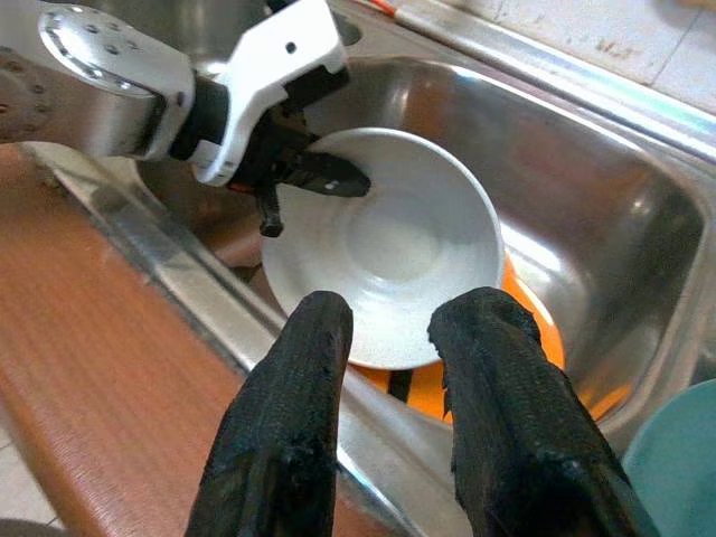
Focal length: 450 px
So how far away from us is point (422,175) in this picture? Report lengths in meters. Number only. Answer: 0.305
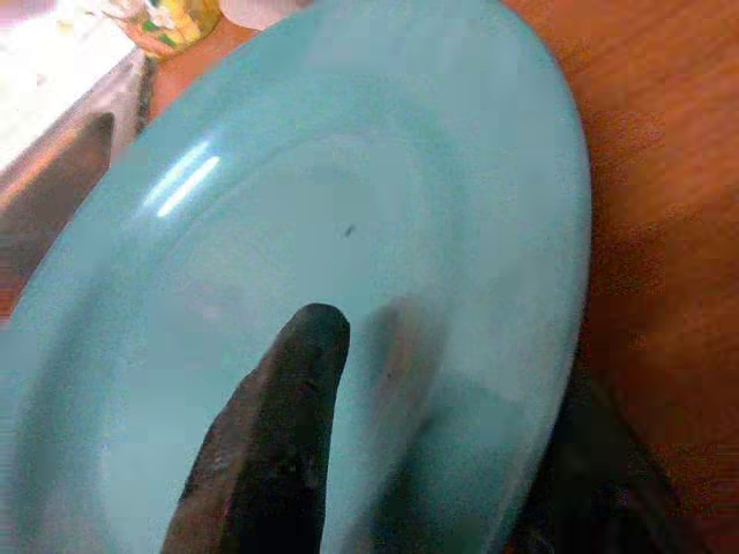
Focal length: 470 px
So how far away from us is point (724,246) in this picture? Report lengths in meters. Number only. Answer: 0.092
